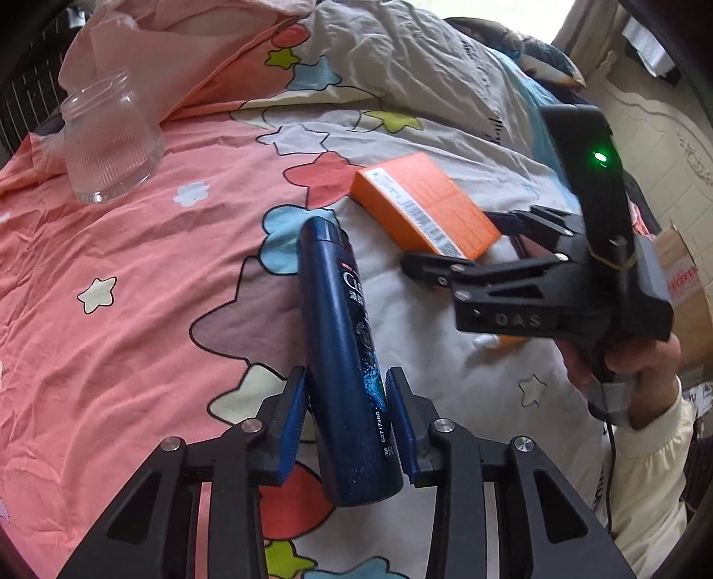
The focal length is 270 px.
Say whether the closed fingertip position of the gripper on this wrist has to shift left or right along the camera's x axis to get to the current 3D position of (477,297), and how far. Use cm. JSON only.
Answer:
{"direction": "right", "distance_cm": 5.9}

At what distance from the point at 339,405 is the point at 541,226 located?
0.580 feet

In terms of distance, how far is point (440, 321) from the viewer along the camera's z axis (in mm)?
169

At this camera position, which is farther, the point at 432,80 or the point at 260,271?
the point at 432,80

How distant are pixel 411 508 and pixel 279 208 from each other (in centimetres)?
20.5

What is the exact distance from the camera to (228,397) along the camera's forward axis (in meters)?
0.12

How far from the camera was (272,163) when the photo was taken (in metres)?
0.20

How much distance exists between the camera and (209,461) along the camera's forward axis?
65 mm

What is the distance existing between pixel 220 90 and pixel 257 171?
0.15 meters

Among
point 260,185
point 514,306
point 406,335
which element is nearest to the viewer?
point 514,306

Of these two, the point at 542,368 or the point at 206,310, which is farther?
the point at 542,368

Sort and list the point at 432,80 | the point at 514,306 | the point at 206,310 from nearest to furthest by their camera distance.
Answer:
the point at 514,306
the point at 206,310
the point at 432,80

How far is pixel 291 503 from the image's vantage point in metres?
0.11

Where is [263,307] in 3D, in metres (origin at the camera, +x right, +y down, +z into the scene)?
(-0.046, 0.001, 0.148)

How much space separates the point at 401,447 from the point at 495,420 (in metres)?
0.11

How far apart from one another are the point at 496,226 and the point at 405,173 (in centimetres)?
8.4

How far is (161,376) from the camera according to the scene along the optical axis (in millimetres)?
118

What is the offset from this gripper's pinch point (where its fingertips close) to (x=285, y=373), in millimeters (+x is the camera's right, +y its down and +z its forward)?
(-31, 1, 6)

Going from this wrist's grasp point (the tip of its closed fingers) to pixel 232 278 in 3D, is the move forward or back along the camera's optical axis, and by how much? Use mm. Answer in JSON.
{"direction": "forward", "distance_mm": 19}

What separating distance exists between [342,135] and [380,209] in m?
0.12

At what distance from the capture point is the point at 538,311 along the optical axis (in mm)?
96

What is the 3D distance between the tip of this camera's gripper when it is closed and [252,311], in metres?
0.06

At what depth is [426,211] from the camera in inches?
6.89

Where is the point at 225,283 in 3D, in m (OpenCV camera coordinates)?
(-0.069, -0.012, 0.147)

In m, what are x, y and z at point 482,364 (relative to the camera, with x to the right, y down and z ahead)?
(0.090, 0.039, 0.162)

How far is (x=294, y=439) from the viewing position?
0.08m
